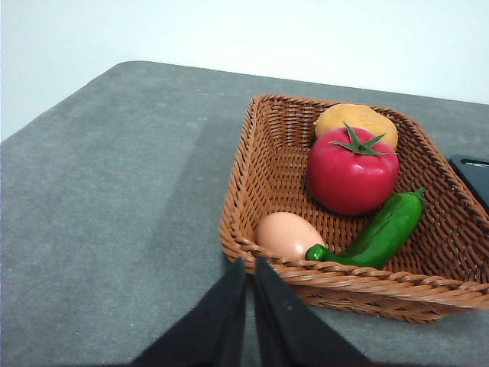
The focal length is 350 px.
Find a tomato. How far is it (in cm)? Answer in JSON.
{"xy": [352, 183], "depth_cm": 28.6}
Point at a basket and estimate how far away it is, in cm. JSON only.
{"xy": [435, 278], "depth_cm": 20.1}
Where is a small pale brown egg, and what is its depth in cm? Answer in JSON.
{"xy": [286, 233], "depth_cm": 24.3}
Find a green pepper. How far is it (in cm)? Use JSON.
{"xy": [393, 225], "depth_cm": 27.5}
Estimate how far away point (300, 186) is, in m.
0.36
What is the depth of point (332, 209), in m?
0.32
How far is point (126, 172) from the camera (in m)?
0.37
